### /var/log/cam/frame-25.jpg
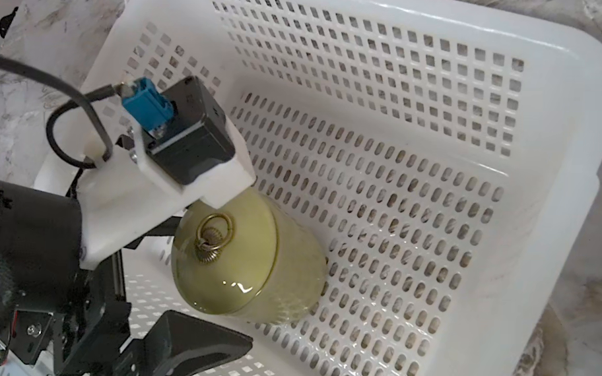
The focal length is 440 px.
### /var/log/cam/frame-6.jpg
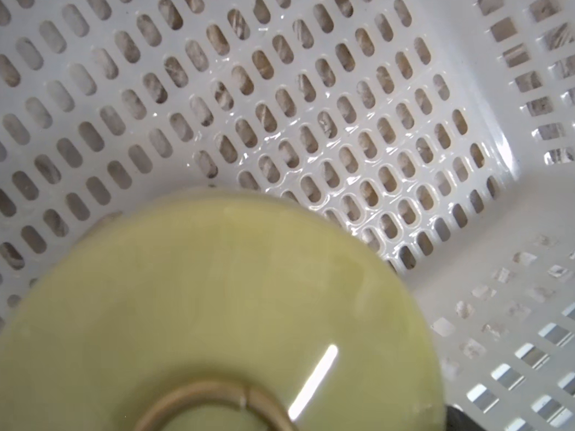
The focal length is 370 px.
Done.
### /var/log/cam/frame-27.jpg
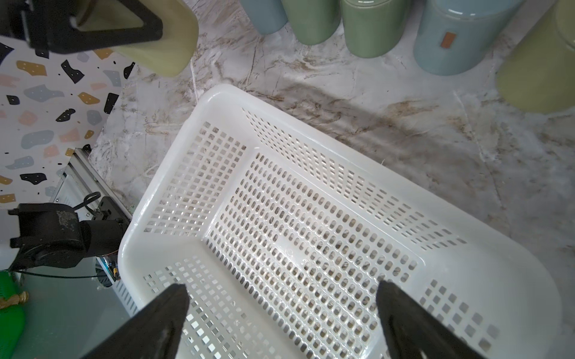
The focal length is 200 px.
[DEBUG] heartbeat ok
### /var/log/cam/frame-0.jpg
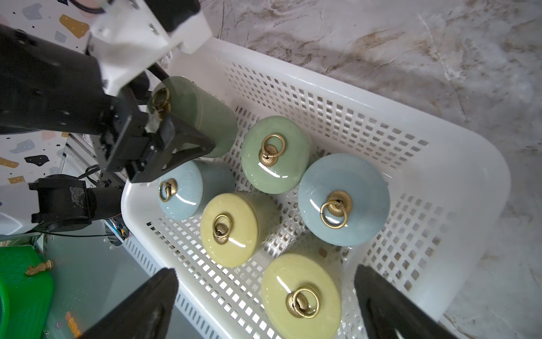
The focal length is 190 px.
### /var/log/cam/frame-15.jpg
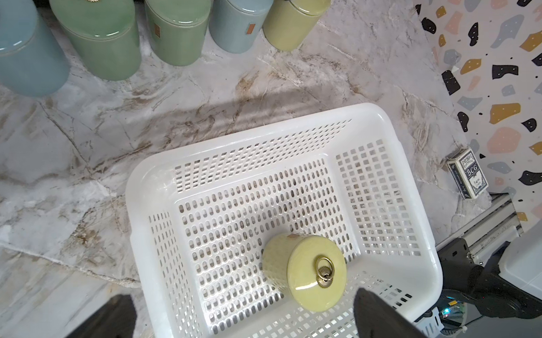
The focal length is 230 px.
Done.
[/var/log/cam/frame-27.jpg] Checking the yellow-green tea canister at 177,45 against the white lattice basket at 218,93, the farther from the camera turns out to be the white lattice basket.
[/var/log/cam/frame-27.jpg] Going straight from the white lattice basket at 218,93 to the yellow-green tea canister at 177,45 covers 5.8 centimetres.
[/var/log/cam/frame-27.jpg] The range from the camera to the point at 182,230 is 30.9 centimetres.
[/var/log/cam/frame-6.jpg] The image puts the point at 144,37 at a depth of 12.7 centimetres.
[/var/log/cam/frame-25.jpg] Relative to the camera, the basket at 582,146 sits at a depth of 19.6 centimetres.
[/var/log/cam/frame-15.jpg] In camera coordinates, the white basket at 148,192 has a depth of 21.0 centimetres.
